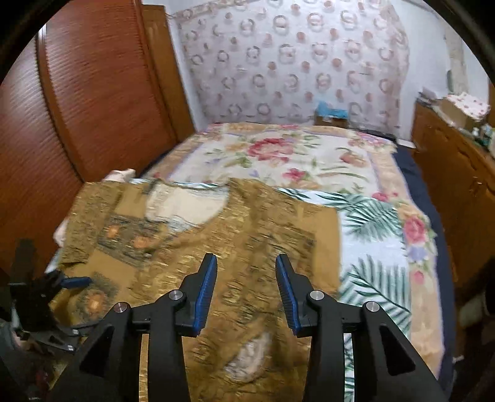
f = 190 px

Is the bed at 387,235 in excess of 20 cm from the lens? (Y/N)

Y

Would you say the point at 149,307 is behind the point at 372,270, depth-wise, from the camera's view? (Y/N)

N

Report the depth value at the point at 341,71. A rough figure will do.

120 cm

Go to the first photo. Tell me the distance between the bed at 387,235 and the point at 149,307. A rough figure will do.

31 cm

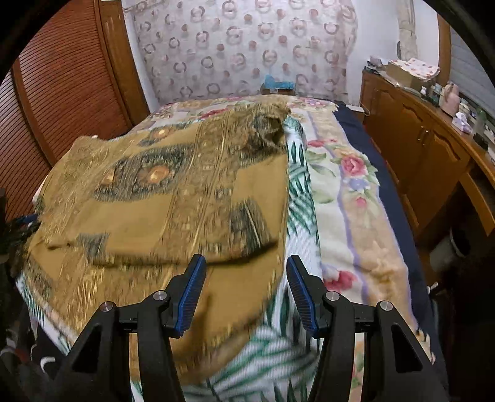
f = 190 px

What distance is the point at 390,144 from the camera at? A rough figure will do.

111 cm

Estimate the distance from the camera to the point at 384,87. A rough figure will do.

100 cm

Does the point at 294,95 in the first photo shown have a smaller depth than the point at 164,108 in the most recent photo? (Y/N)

N

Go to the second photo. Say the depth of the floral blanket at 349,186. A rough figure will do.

57 cm

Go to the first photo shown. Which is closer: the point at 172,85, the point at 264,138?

The point at 264,138

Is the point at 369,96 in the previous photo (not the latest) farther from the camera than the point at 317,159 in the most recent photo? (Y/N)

Y

